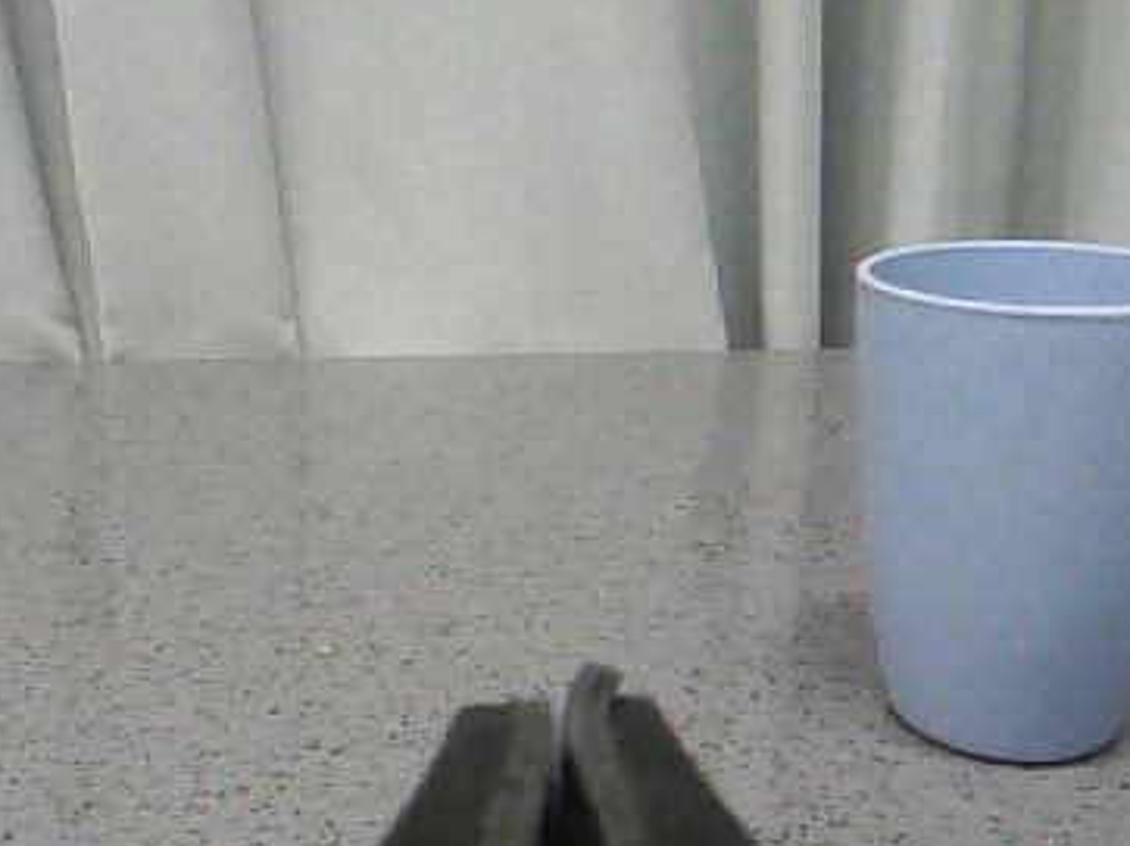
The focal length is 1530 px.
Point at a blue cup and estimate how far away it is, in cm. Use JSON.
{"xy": [1037, 494], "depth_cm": 31.0}
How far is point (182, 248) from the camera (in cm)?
65.4
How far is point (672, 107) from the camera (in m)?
0.659
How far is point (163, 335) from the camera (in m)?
0.668
